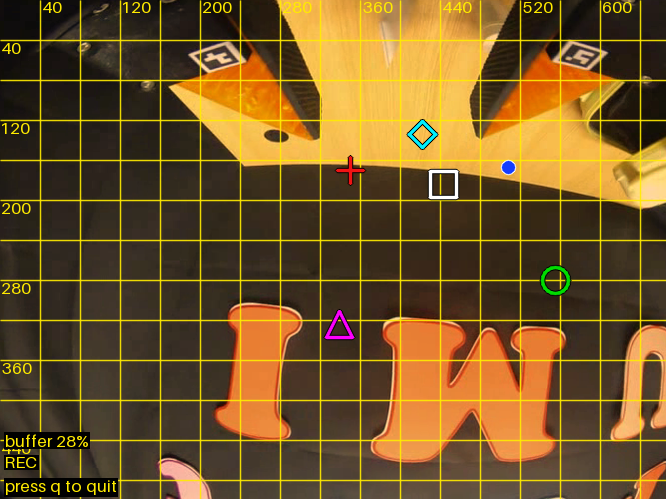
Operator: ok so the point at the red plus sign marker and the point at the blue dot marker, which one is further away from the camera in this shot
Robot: It's the point at the red plus sign marker.
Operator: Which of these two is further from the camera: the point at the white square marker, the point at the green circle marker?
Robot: The point at the white square marker is more distant.
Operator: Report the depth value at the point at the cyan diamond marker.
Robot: Around 0.572 m.
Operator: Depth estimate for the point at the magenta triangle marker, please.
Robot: 0.569 m from the camera.
